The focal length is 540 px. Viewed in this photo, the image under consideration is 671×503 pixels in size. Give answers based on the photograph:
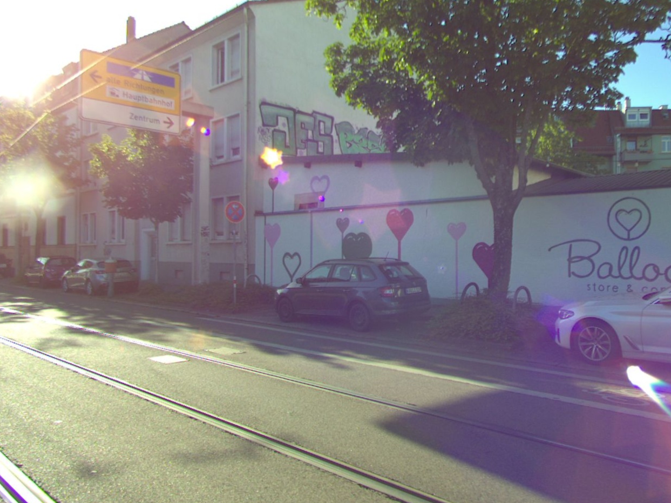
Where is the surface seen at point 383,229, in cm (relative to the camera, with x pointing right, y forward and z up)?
(141, 1566, 62)

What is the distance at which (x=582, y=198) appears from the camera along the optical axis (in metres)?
11.2

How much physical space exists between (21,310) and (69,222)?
20.6 meters

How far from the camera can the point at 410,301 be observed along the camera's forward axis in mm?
11033

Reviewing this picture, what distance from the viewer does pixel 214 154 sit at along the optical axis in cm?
2288

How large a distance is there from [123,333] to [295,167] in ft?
32.0

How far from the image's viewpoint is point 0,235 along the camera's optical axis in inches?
1845

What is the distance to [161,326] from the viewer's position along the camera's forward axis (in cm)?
1245

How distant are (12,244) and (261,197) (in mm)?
32191

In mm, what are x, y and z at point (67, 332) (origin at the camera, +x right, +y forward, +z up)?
(-5142, 11188, -1520)

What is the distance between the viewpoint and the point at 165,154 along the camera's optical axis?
741 inches

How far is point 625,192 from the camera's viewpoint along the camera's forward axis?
10.6 m

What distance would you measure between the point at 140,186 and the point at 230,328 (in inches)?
375

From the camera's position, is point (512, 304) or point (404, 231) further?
point (404, 231)

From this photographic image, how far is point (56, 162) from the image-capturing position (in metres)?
29.8

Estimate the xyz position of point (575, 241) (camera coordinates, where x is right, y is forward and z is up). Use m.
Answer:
(5.29, 11.34, 0.21)

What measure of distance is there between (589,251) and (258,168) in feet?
42.7

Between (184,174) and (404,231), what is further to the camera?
(184,174)

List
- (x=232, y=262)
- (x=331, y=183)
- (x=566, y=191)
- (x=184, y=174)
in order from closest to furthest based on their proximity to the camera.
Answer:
(x=566, y=191), (x=331, y=183), (x=184, y=174), (x=232, y=262)

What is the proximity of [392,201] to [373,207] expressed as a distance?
0.60 m

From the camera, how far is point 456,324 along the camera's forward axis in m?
9.77

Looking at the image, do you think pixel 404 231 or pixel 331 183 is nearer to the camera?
pixel 404 231

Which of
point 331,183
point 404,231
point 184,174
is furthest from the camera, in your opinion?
point 184,174
